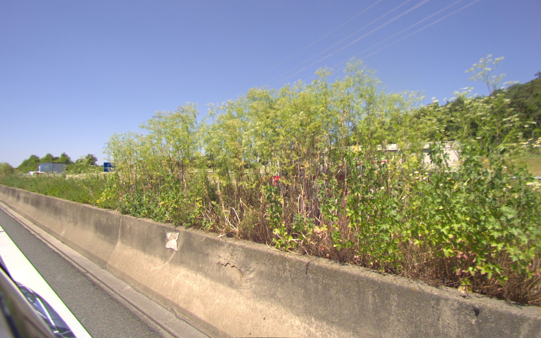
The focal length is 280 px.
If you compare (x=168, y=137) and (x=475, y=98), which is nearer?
(x=475, y=98)

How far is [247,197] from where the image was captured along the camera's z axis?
12.3 feet

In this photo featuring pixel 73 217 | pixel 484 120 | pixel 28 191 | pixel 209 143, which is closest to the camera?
pixel 484 120

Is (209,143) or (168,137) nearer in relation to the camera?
(209,143)

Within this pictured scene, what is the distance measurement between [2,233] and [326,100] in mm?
8634

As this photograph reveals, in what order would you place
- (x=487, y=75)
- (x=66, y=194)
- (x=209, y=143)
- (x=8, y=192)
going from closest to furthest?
1. (x=487, y=75)
2. (x=209, y=143)
3. (x=66, y=194)
4. (x=8, y=192)

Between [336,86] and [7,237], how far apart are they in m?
8.11

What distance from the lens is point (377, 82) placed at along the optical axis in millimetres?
2403

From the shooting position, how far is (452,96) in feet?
7.18

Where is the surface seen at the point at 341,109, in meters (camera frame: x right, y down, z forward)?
(0.84, -0.63, 3.13)

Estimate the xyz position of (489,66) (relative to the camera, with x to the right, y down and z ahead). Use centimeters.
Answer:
(174, -77, 219)

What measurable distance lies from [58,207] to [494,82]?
29.7ft

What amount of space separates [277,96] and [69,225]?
5.78 m

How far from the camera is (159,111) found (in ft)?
14.5

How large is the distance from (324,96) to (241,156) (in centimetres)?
114

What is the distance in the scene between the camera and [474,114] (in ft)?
7.23

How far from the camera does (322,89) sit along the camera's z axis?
3.23 m

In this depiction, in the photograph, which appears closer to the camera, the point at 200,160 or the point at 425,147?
the point at 425,147

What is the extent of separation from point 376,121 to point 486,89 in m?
0.88

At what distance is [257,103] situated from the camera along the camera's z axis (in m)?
3.49

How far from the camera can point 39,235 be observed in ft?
23.1

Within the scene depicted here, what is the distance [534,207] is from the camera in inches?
65.6

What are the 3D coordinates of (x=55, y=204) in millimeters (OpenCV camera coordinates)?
(-5718, 952, 7618)
